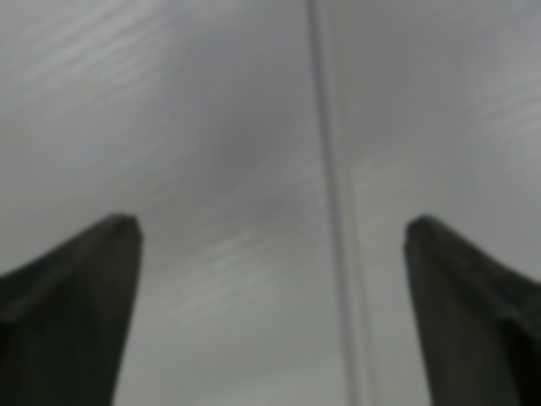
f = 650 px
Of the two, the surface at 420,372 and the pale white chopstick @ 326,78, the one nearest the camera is the pale white chopstick @ 326,78.
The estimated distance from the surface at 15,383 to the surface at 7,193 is 13.3 cm.
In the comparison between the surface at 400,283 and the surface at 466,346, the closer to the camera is the surface at 466,346.
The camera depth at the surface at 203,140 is 20.2 cm.
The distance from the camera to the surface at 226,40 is 19.0 cm.
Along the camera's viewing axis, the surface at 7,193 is 20.8 cm out.
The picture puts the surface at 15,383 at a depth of 8.8 cm.
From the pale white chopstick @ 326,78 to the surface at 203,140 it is 4.3 cm.
